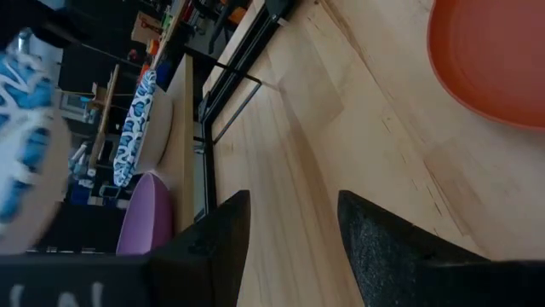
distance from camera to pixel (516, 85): 8 inches
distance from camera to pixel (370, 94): 12 inches
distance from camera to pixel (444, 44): 9 inches
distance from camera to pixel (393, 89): 11 inches
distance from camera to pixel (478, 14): 9 inches
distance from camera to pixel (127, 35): 117 inches
